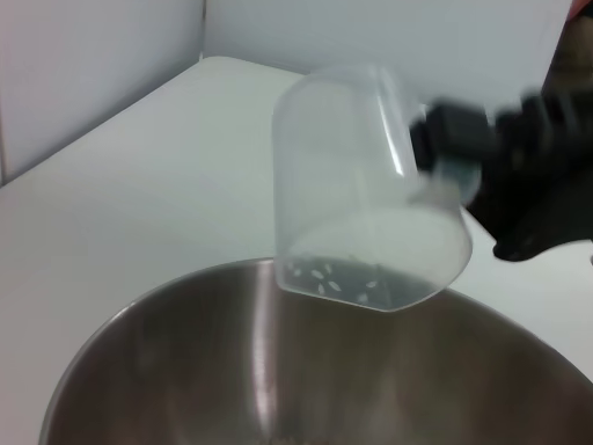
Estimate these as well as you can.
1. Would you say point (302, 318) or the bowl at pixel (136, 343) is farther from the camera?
point (302, 318)
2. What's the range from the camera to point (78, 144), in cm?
59.8
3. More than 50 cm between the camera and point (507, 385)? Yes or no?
no
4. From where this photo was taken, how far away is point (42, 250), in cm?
46.8
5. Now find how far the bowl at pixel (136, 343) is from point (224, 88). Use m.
0.486
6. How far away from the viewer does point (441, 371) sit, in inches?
13.6
